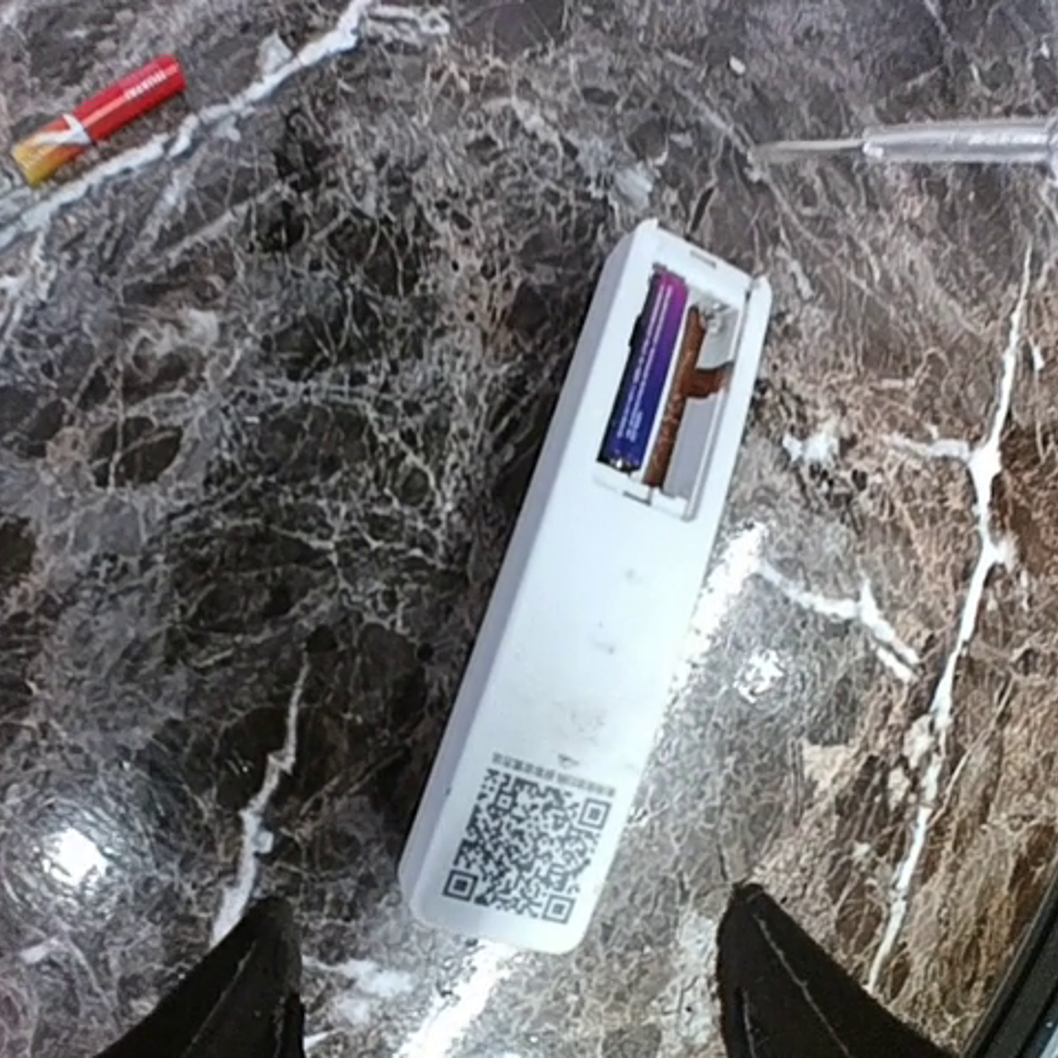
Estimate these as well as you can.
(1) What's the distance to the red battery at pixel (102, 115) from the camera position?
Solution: Approx. 13.5 cm.
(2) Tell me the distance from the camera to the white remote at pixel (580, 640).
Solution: Approx. 13.5 cm.
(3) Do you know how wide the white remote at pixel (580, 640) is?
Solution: Approx. 3.7 cm.
